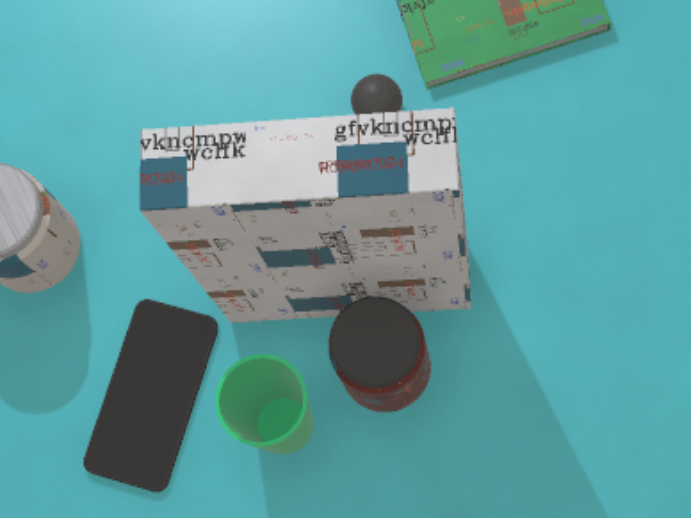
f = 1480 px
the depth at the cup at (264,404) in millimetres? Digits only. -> 1177
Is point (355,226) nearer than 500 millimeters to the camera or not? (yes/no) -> No.
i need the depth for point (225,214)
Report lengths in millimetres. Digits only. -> 922
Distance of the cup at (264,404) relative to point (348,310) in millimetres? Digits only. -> 138
